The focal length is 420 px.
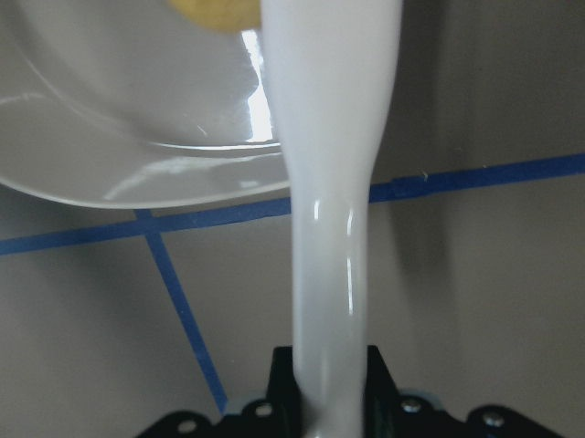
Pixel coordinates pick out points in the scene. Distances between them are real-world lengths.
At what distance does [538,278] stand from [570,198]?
0.153 ft

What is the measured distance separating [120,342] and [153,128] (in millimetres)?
167

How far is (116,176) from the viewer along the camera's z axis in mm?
196

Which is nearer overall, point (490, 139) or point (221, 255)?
point (490, 139)

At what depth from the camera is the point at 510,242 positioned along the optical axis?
21.4 cm

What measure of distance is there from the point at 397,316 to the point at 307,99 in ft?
0.536

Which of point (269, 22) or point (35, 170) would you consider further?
point (35, 170)

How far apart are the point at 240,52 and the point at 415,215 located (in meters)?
0.115

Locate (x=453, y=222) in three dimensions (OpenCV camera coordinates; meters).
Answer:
(0.079, 0.003, 0.214)

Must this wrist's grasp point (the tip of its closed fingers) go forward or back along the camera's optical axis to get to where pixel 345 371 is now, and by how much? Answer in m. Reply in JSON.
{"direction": "back", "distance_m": 0.034}

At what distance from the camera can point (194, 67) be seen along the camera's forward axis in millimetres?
193

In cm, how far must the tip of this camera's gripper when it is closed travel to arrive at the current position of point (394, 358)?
11.6

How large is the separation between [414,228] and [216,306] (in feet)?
0.428

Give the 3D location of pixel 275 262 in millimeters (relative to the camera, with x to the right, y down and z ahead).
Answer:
(-13, 26, 242)

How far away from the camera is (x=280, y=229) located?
0.231 meters

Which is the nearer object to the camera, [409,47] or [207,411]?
[409,47]

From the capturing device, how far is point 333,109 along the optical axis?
12.2 centimetres

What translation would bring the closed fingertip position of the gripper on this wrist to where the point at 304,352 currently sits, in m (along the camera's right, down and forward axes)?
(-0.009, -0.019, -0.032)

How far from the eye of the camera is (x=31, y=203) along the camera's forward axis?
0.251 m

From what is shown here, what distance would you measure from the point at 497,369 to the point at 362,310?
17.1cm

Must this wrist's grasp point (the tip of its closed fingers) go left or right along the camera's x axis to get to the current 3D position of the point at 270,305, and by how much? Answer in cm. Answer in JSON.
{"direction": "left", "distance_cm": 2.8}

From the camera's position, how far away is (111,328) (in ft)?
0.950

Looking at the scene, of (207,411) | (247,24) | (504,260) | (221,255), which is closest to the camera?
(247,24)

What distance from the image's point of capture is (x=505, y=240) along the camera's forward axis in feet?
0.703

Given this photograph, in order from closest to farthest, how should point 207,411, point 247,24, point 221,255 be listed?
1. point 247,24
2. point 221,255
3. point 207,411

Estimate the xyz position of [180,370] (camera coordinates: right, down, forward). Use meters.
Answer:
(-0.083, 0.109, 0.297)

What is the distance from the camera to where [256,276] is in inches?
9.80
